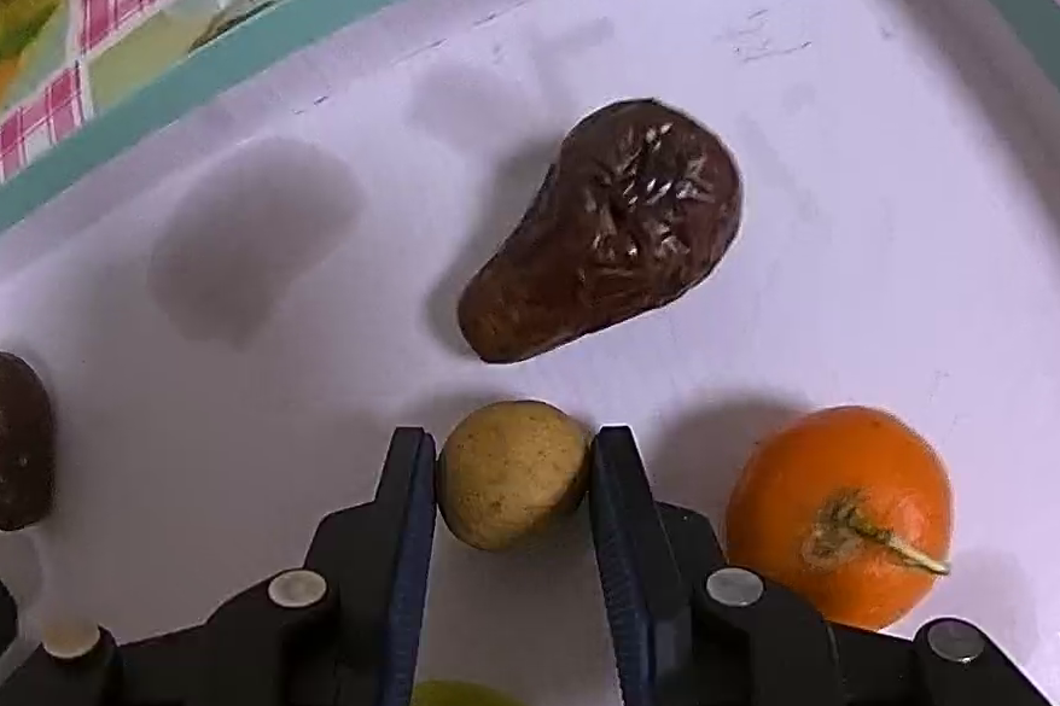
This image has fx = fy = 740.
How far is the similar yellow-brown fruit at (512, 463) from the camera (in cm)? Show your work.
Real size ≈ 2.5 cm
Edge pixels: (497, 551), (524, 400)
Size in pixels = √((524 - 497)² + (551 - 400)²) = 153 px
Depth = focal length × real size / size in pixels = 740 × 2.5 / 153 = 12.1 cm
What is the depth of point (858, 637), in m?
0.069
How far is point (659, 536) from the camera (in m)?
0.085
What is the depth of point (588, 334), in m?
0.138
